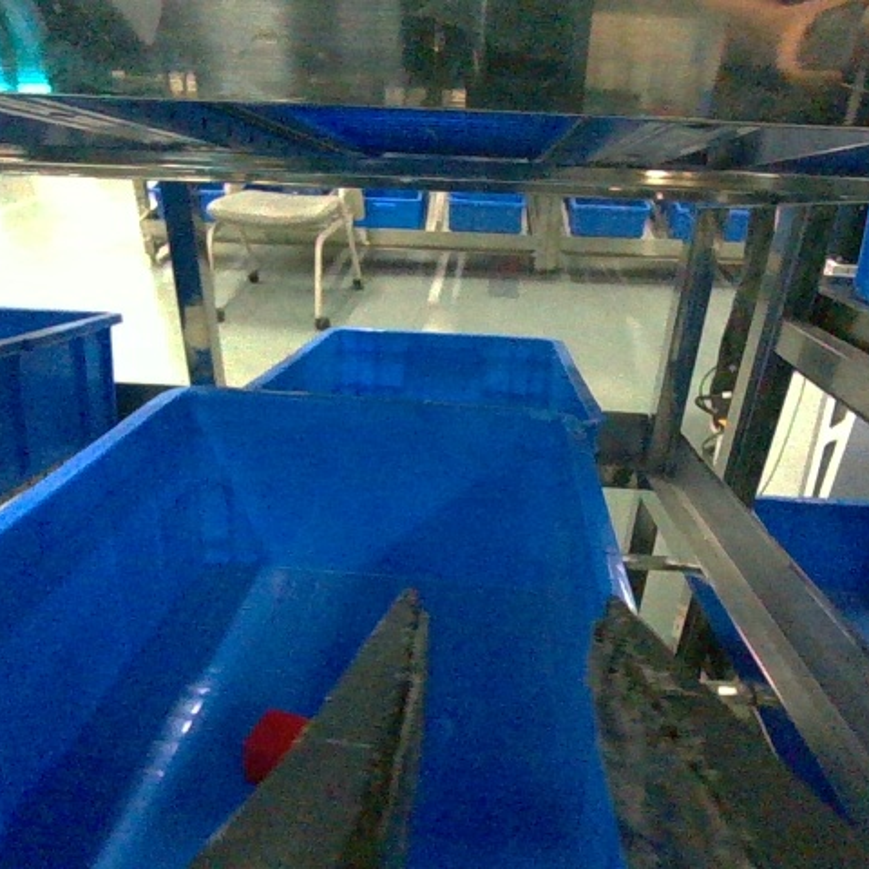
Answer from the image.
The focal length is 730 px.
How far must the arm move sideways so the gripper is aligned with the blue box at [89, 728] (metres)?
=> About 0.234 m left.
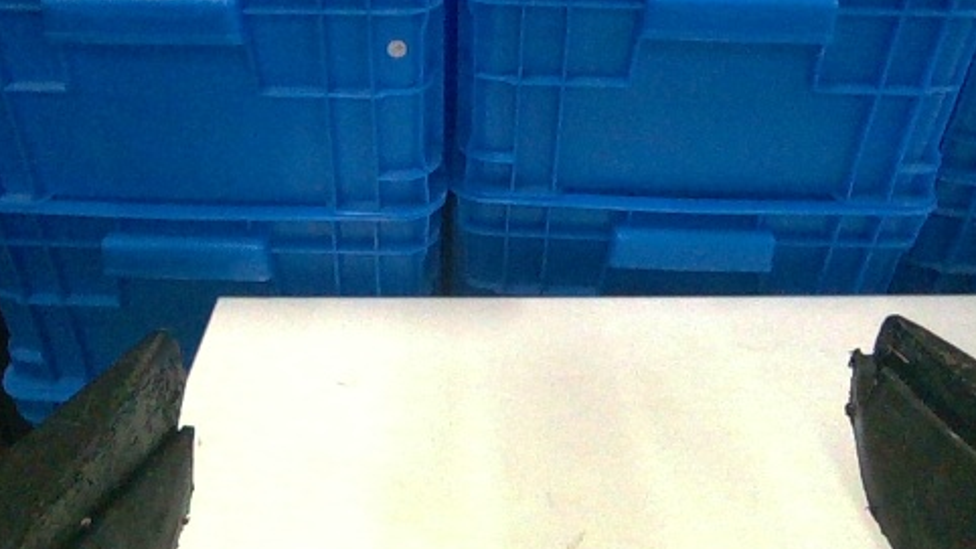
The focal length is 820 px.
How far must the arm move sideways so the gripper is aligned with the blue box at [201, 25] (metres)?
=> About 0.135 m left.
